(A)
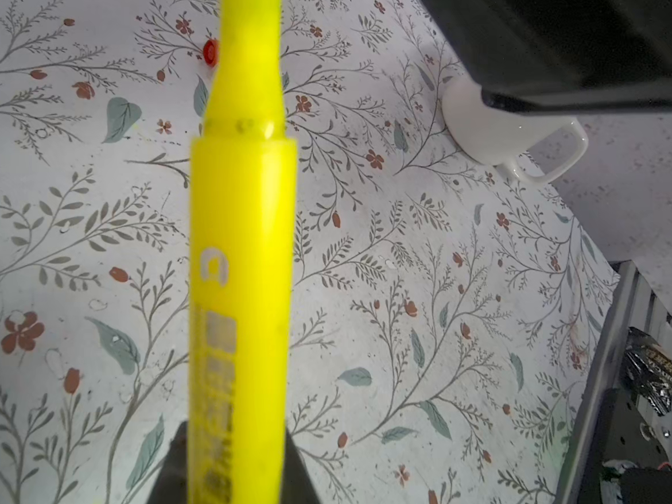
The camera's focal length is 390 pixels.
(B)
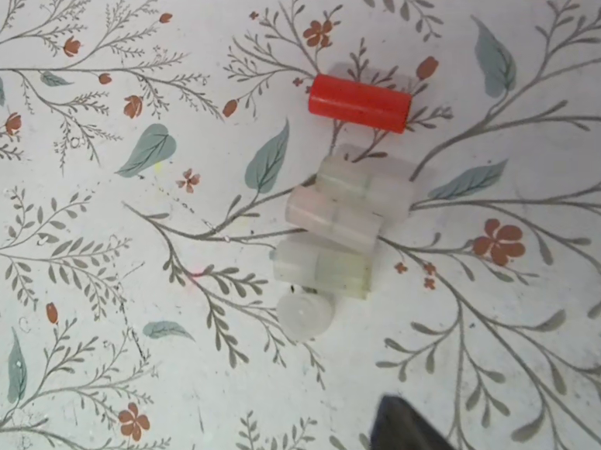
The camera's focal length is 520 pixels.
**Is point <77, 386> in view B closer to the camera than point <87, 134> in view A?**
No

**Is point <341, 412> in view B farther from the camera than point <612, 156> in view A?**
No

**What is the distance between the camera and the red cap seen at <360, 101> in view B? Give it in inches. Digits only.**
9

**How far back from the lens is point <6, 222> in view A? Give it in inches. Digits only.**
6

